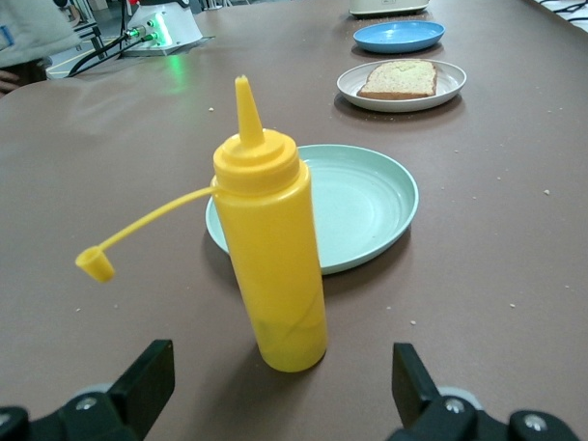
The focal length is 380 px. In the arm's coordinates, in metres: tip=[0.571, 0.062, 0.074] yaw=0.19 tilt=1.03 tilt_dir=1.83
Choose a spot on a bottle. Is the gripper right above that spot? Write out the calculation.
Bottle: pixel (261, 183)
Where the gripper would land: (309, 428)
Gap right in the image ≈ -0.002 m
Gap up in the image ≈ 0.038 m
Image right, in the arm's axes = (cos(yaw), sin(yaw)) = (cos(0.19), sin(0.19)) = (0.982, 0.189)
Image up, in the arm's axes = (-sin(yaw), cos(yaw)) = (-0.189, 0.982)
Move = gap right × image right + gap up × image up = -0.002 × (0.982, 0.189) + 0.038 × (-0.189, 0.982) = (-0.009, 0.037) m
New position = tip + move = (0.571, 0.062) + (-0.009, 0.037) = (0.562, 0.099) m
Length of the move = √((-0.009)² + 0.037²) = 0.038 m
Lined up (within 0.02 m)? 0.038 ≥ 0.02, so no
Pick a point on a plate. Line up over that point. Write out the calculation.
Plate: pixel (365, 194)
Where the gripper would land: (309, 428)
Gap right in the image ≈ 0.060 m
Gap up in the image ≈ 0.222 m
Image right, in the arm's axes = (cos(yaw), sin(yaw)) = (cos(0.19), sin(0.19)) = (0.982, 0.189)
Image up, in the arm's axes = (-sin(yaw), cos(yaw)) = (-0.189, 0.982)
Move = gap right × image right + gap up × image up = 0.060 × (0.982, 0.189) + 0.222 × (-0.189, 0.982) = (0.017, 0.229) m
New position = tip + move = (0.571, 0.062) + (0.017, 0.229) = (0.588, 0.291) m
Length of the move = √(0.017² + 0.229²) = 0.230 m
Lined up to begin with (within 0.02 m)? 0.230 ≥ 0.02, so no
